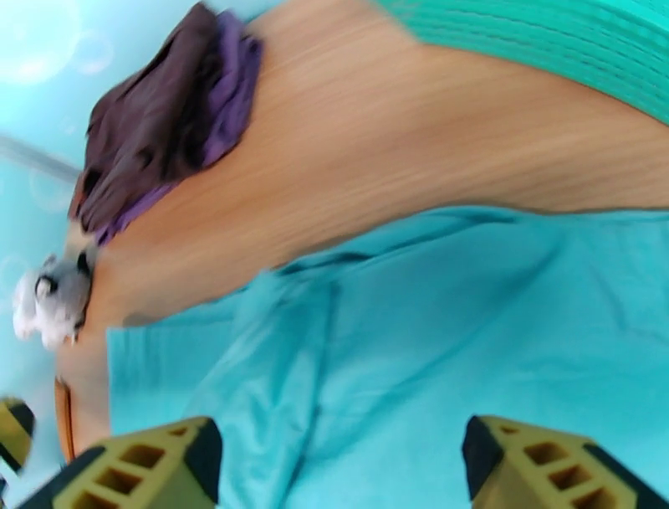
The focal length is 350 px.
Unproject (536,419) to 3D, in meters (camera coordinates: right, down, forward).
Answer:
(0.096, 0.077, 0.141)

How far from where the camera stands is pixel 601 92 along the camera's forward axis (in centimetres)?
15.9

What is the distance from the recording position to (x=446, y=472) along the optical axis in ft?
0.52

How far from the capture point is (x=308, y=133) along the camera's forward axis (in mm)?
270

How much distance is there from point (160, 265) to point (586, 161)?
0.38 metres

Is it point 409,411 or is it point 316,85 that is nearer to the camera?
point 409,411

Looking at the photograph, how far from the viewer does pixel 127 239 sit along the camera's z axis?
394mm

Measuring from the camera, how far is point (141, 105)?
300 mm

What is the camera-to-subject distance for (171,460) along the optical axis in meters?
0.06

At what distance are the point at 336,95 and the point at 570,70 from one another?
185 millimetres

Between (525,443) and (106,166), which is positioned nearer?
(525,443)

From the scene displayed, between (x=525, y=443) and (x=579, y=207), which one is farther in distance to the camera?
(x=579, y=207)

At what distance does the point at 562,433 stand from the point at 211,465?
0.314ft

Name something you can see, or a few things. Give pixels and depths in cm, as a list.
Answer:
- trousers (468, 335): 16.7 cm

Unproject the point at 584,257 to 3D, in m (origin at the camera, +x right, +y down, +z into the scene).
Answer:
(0.119, -0.003, 0.143)

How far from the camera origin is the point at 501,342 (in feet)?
0.52

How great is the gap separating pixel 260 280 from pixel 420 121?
0.502 ft

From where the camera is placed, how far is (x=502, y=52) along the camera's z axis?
186 mm
